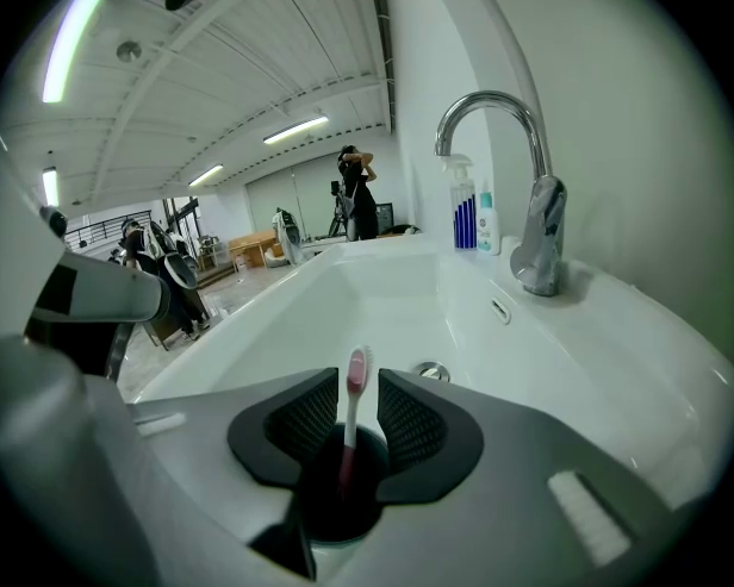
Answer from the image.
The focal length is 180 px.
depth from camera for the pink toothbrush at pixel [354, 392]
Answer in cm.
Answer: 10
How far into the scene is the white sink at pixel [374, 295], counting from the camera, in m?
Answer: 0.52
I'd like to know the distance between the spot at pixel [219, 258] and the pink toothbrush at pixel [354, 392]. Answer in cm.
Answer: 696
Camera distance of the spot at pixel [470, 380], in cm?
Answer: 26
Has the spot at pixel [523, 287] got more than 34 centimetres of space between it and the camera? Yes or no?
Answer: no
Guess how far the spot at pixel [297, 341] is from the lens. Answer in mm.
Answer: 295
